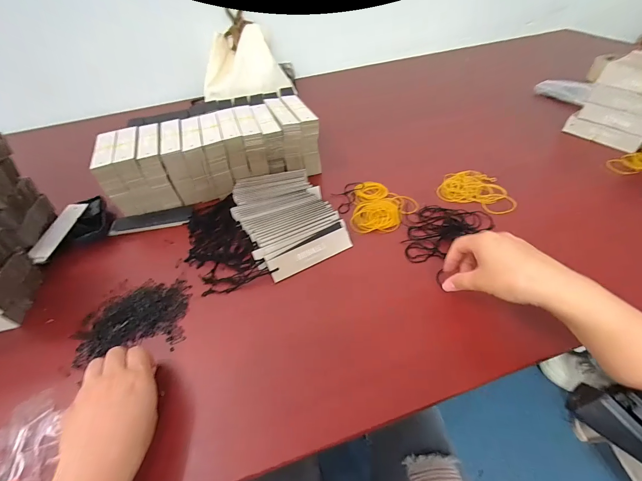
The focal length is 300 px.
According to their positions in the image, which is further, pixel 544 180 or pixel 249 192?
pixel 544 180

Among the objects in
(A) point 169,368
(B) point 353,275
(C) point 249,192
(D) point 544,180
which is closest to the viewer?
(A) point 169,368

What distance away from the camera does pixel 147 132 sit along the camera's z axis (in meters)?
0.539

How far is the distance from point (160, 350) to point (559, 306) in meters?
0.412

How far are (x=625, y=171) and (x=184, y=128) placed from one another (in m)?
0.800

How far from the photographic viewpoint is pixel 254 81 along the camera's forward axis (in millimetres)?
803

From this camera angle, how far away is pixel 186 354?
35.5cm

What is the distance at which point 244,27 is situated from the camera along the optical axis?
0.826 metres

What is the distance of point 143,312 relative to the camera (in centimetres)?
39.6

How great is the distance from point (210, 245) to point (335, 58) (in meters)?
1.465

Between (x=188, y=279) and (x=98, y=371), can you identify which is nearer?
(x=98, y=371)

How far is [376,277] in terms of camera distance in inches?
16.78

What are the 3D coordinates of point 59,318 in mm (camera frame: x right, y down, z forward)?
(-374, 111, 427)

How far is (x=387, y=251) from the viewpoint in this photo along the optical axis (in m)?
0.441

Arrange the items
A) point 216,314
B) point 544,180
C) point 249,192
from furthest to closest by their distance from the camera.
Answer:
point 544,180
point 249,192
point 216,314

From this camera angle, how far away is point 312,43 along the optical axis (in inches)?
61.47

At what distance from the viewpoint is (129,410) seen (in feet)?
0.861

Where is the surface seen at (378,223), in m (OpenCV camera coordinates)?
(0.090, -0.027, 0.470)

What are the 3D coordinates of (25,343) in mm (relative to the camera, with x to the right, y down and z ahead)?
(-404, 141, 409)

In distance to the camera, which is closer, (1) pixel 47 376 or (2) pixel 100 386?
(2) pixel 100 386

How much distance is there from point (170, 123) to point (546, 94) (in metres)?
0.897

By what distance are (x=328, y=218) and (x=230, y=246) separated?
0.157 metres

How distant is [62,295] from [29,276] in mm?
46
